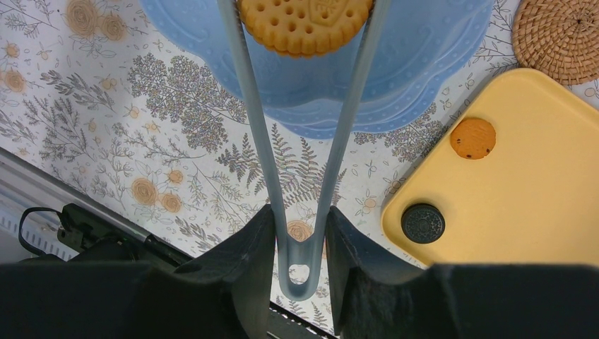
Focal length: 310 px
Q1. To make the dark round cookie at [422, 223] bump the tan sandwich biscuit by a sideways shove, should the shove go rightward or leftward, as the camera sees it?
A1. leftward

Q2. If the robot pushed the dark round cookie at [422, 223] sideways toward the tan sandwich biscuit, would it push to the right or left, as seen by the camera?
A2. left

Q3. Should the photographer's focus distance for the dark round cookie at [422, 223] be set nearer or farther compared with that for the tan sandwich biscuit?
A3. farther

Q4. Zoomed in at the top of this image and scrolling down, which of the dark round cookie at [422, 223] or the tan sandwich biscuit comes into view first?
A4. the tan sandwich biscuit

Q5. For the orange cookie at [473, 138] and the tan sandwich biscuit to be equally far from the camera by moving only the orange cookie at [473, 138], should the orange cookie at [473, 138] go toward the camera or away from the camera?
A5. toward the camera

